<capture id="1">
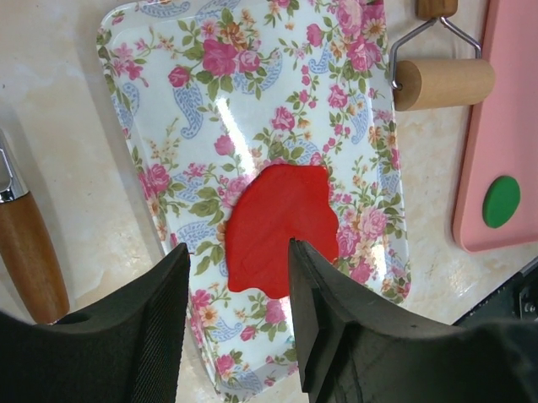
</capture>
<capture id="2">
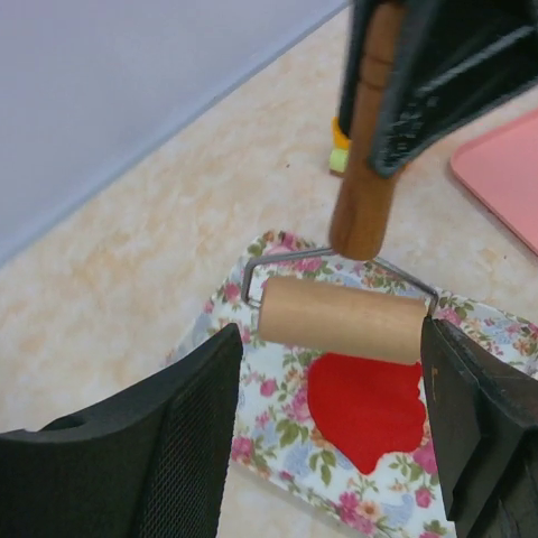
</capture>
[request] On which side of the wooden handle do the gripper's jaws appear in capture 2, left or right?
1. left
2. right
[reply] 1.
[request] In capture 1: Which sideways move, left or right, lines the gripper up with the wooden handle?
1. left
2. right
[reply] 1.
